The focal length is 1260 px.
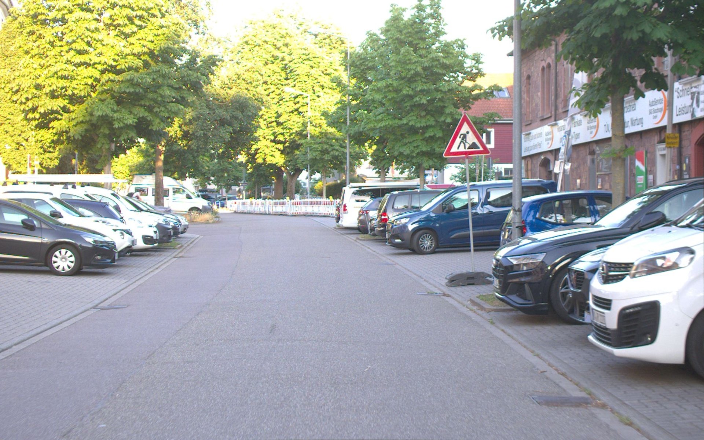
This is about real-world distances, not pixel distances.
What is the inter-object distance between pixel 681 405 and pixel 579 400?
826 mm

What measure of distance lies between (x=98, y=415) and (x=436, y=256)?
21.9 m

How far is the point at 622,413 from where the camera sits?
362 inches

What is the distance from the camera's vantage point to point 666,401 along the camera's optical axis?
9482 millimetres

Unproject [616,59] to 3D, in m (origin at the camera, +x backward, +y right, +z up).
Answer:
(-17.89, 3.80, 2.21)

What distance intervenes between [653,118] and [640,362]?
78.8 ft

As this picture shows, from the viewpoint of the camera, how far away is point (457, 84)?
4113 centimetres

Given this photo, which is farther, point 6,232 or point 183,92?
point 183,92

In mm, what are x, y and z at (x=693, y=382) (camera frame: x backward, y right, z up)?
(-10276, 2817, -1361)

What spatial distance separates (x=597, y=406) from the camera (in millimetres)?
9592

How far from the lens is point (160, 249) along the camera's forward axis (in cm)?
3384

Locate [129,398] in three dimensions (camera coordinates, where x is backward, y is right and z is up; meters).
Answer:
(-9.60, -1.68, -1.39)

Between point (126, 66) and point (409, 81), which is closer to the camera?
point (126, 66)

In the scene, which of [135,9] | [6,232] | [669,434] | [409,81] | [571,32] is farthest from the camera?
[409,81]

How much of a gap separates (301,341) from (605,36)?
6.58 m

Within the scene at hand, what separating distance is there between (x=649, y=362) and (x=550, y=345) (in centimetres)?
185

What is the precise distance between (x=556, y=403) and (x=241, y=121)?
59.4m

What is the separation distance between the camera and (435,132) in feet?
139

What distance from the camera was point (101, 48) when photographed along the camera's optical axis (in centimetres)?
3632

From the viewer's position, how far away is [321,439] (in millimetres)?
7930

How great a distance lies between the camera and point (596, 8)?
18.4m

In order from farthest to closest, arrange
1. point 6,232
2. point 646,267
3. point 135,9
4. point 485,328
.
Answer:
point 135,9, point 6,232, point 485,328, point 646,267

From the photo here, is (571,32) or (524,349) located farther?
(571,32)
